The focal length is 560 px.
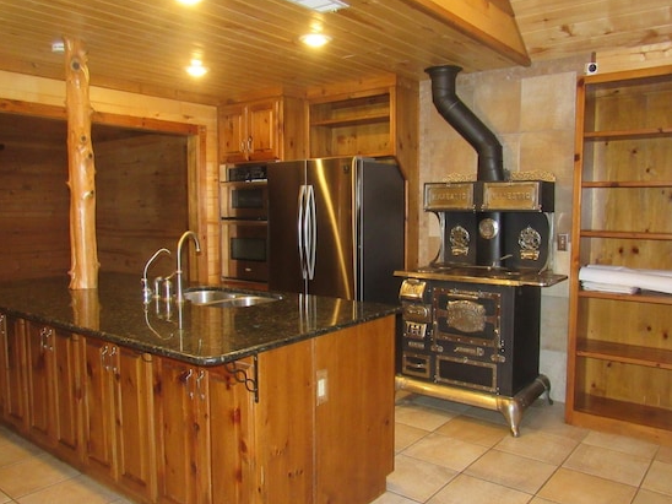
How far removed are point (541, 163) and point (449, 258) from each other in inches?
35.8

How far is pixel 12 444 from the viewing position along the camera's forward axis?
323cm

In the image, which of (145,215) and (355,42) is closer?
(355,42)

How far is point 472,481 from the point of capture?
278cm

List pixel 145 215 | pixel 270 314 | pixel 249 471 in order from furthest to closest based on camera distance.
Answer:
1. pixel 145 215
2. pixel 270 314
3. pixel 249 471

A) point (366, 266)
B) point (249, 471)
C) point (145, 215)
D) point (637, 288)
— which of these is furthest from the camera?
point (145, 215)

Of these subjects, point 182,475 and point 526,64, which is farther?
point 526,64

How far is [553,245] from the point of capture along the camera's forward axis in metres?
3.82

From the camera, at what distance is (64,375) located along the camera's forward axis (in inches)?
111

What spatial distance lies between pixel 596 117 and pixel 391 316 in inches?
84.6

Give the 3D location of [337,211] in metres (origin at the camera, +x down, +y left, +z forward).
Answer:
(-0.29, -0.01, 4.07)

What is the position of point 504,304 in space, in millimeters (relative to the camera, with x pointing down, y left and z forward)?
(314, -1004, 3334)

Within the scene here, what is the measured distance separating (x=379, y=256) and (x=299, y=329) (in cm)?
200

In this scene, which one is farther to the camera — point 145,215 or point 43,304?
point 145,215

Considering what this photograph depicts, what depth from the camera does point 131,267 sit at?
734 cm

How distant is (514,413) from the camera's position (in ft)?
10.9

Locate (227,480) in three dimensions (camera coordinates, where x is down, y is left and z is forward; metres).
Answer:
(0.84, 0.40, 2.08)

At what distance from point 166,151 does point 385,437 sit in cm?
504

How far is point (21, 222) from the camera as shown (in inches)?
296

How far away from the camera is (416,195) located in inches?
174

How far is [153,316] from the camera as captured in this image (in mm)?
2559

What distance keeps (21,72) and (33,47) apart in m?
0.53

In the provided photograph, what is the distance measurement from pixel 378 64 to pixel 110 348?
8.22ft
